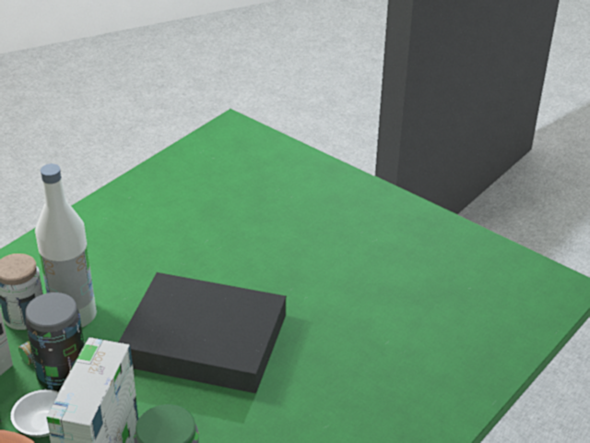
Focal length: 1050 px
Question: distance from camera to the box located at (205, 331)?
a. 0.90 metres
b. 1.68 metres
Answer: b

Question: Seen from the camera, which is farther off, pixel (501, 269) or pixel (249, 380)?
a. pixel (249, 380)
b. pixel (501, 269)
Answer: b

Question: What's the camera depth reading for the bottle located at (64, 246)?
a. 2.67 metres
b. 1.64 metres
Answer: b

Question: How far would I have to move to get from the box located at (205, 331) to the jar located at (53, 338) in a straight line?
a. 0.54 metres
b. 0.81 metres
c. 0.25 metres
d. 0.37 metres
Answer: c

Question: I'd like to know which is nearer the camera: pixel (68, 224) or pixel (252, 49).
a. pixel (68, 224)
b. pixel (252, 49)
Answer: a

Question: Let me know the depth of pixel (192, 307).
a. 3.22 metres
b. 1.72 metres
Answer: b

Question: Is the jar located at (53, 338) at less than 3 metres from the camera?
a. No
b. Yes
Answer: b

